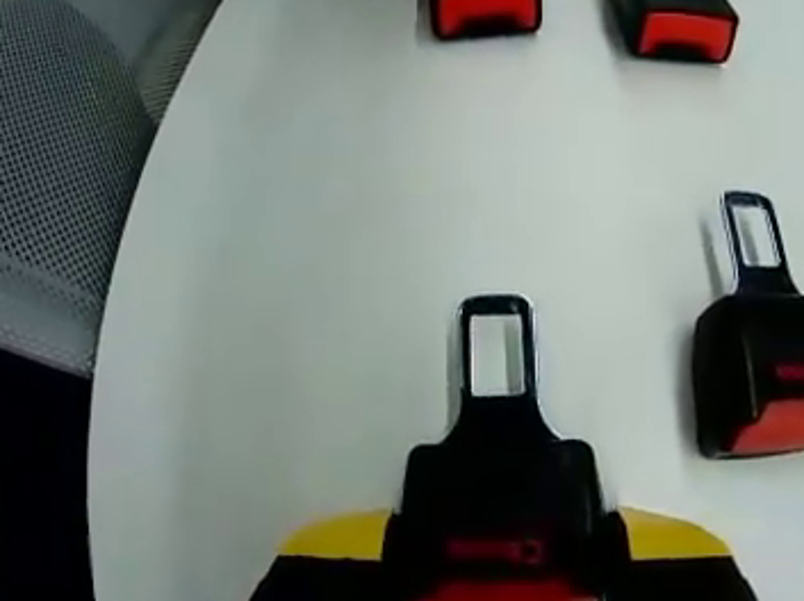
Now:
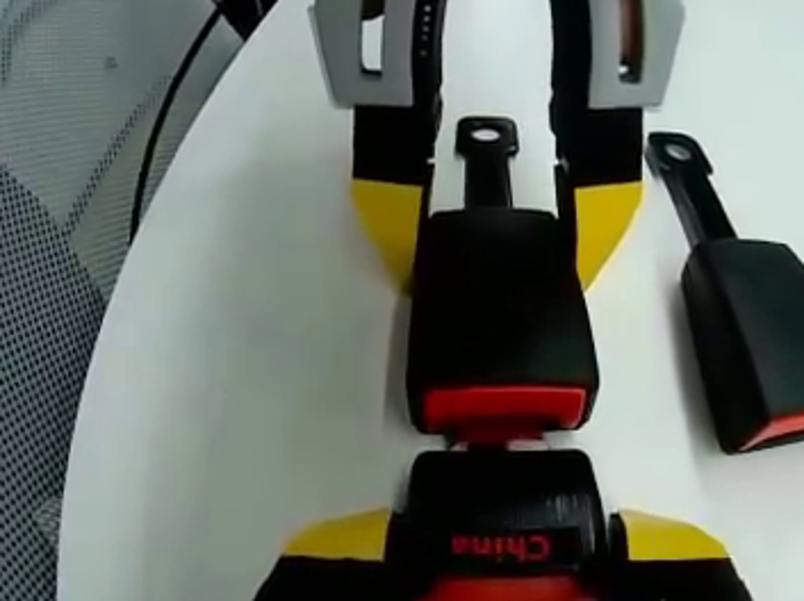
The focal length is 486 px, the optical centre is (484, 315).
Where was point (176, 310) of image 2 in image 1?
[262, 33]
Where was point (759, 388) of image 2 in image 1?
[642, 9]
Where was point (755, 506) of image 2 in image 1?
[663, 97]
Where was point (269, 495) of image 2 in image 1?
[328, 94]
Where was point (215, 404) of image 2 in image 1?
[292, 64]
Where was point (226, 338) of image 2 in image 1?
[301, 36]
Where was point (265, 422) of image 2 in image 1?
[328, 64]
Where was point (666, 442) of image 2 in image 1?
[593, 59]
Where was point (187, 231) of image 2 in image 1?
[266, 0]
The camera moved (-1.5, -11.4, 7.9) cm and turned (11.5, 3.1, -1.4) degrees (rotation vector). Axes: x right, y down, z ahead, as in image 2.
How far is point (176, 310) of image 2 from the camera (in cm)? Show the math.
Match in image 1: (262, 33)
Lens distortion: too large to triangulate
Depth by eye ≈ 16.0 cm
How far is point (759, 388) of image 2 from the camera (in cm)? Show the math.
Match in image 1: (642, 9)
Lens distortion: too large to triangulate
Depth by eye ≈ 11.9 cm
